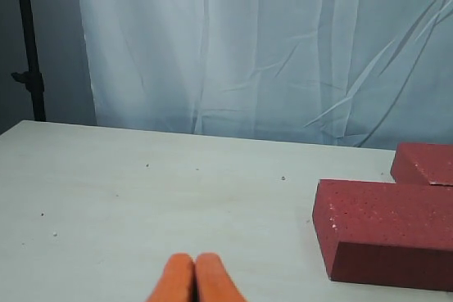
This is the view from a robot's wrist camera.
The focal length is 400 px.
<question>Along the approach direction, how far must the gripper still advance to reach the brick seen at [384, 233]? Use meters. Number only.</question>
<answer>0.237</answer>
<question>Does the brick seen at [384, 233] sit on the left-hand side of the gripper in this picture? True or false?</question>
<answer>False</answer>
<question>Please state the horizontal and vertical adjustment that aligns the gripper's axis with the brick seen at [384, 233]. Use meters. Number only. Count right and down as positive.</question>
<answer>(0.180, 0.111)</answer>
